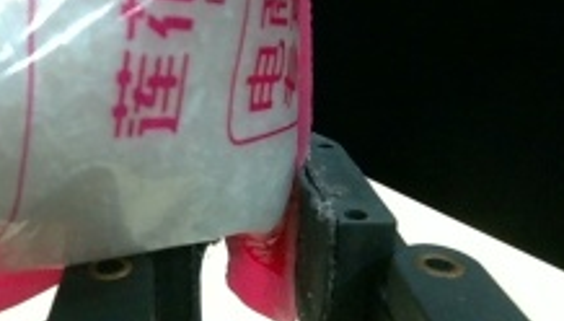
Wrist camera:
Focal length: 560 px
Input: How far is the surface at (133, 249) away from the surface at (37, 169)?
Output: 19 mm.
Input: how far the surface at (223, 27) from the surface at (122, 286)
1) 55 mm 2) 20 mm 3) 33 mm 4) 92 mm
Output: 3)
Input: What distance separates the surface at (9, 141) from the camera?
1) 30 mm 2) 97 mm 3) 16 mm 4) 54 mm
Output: 4)
